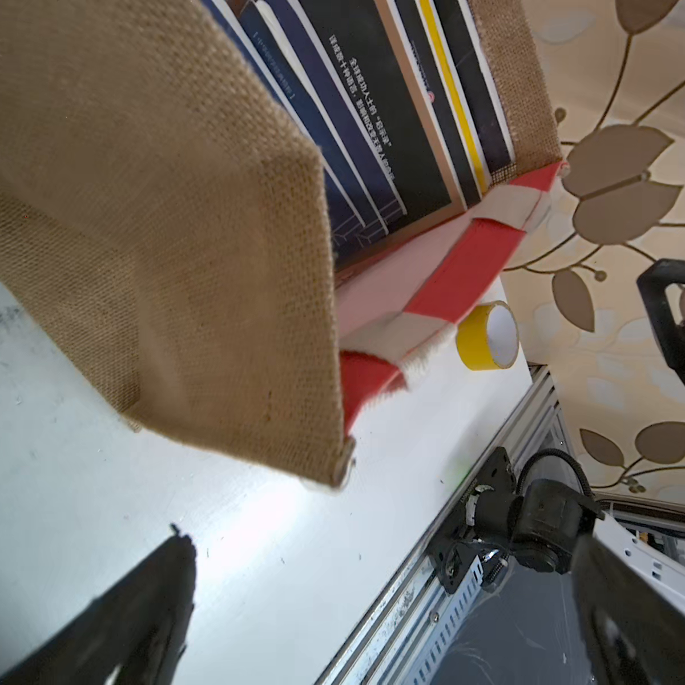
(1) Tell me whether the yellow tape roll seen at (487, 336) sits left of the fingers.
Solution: No.
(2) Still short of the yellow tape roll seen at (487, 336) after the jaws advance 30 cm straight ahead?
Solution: Yes.
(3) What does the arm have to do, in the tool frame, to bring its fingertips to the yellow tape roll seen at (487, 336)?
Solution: 13.6 cm to the right; 13.3 cm down; 38.9 cm forward.
